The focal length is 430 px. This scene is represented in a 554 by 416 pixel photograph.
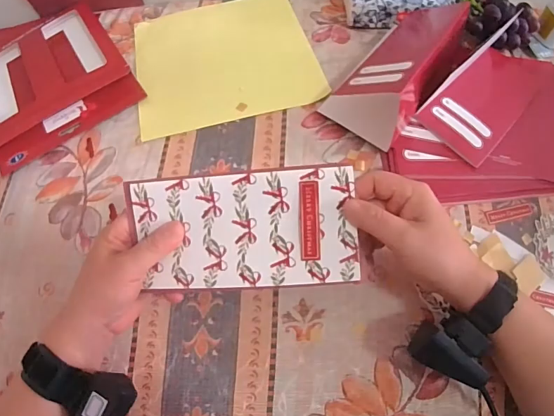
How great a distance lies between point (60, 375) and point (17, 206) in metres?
0.220

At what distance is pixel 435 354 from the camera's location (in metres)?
0.298

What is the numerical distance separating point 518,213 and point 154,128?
398 millimetres

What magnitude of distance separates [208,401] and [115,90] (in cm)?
35.5

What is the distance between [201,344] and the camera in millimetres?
357

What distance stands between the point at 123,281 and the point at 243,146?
19.6 cm

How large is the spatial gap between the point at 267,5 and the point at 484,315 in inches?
18.26

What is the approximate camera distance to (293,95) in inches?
18.22

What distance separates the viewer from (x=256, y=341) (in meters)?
0.357

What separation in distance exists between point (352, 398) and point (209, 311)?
14.7 centimetres

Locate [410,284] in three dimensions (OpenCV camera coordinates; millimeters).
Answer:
(120, 68, 370)

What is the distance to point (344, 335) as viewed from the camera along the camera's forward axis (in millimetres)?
359

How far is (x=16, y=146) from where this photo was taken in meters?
0.435

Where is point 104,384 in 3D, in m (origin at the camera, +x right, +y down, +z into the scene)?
(-0.124, 0.133, 0.285)

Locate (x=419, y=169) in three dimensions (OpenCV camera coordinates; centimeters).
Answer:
(14.2, -3.6, 41.1)

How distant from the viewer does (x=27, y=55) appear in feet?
1.614

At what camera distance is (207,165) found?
430 mm

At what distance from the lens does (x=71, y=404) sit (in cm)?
28.2
